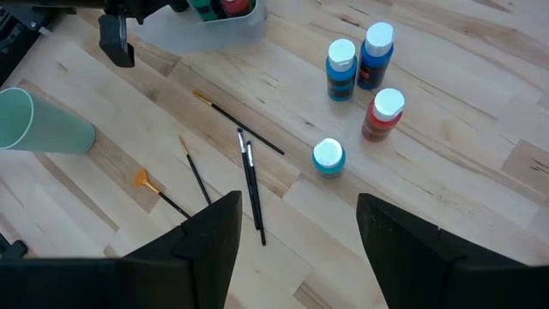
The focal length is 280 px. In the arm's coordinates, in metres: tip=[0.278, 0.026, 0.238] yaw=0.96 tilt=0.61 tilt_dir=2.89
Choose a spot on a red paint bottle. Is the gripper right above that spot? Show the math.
Red paint bottle: pixel (383, 114)
Where the gripper would land: (332, 211)
Offset right in the picture ~ 0.055 m
Offset up in the picture ~ 0.087 m
Picture right, in the arm's axes = (cos(yaw), sin(yaw)) = (cos(0.96), sin(0.96)) = (0.574, 0.819)
Picture up, in the arm's axes = (-sin(yaw), cos(yaw)) = (-0.819, 0.574)
Move = offset right * picture right + offset up * picture up = 0.055 * (0.574, 0.819) + 0.087 * (-0.819, 0.574) = (-0.040, 0.095) m
New position = tip + move = (0.278, 0.026) + (-0.040, 0.095) = (0.238, 0.121) m
Distance to move = sqrt((-0.040)**2 + 0.095**2) = 0.103 m
Lined up (within 0.02 m)? 0.103 >= 0.02, so no
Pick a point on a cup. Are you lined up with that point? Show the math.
Cup: pixel (40, 128)
Where the gripper would land: (332, 211)
Offset right in the picture ~ -0.362 m
Offset up in the picture ~ 0.102 m
Picture right, in the arm's axes = (cos(yaw), sin(yaw)) = (cos(0.96), sin(0.96)) = (0.574, 0.819)
Picture up, in the arm's axes = (-sin(yaw), cos(yaw)) = (-0.819, 0.574)
Move = offset right * picture right + offset up * picture up = -0.362 * (0.574, 0.819) + 0.102 * (-0.819, 0.574) = (-0.291, -0.238) m
New position = tip + move = (0.278, 0.026) + (-0.291, -0.238) = (-0.013, -0.212) m
Distance to move = sqrt((-0.291)**2 + (-0.238)**2) = 0.376 m
Lined up (within 0.02 m)? 0.376 >= 0.02, so no
